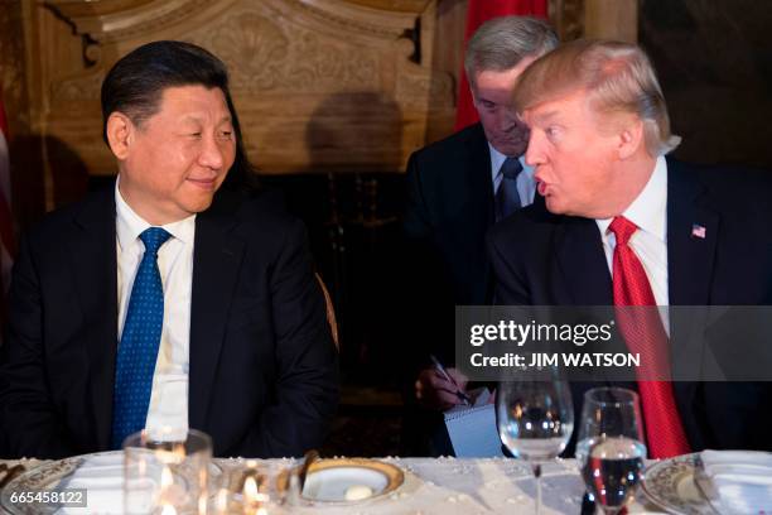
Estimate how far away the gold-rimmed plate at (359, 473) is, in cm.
229.1
